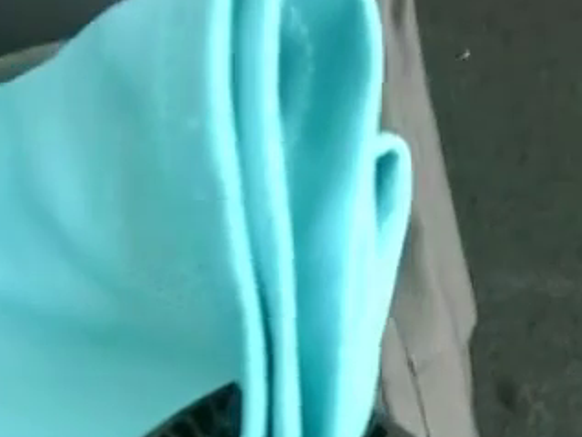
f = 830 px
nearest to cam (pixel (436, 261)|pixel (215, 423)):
pixel (215, 423)
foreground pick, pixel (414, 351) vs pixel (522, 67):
pixel (414, 351)
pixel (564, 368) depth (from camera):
205 millimeters
